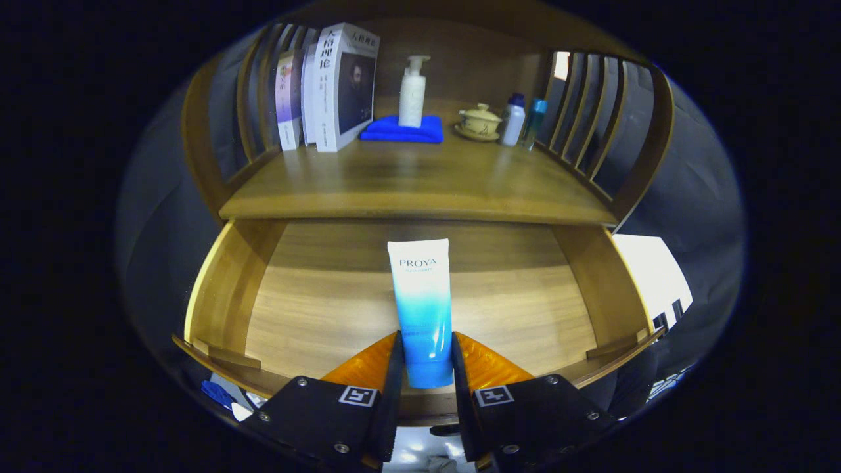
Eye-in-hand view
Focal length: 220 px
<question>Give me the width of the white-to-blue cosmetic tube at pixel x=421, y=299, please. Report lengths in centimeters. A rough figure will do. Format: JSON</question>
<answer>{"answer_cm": 3}</answer>
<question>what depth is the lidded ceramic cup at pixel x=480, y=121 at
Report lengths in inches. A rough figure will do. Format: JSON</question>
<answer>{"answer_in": 12}</answer>
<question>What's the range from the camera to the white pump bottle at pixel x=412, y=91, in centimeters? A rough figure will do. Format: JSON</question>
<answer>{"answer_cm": 27}</answer>
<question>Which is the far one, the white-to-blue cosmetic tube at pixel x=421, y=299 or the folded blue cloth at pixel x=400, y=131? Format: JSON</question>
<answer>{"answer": "folded blue cloth"}</answer>
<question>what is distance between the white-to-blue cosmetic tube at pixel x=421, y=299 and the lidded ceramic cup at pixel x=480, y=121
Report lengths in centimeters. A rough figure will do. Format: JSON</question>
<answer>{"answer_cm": 36}</answer>
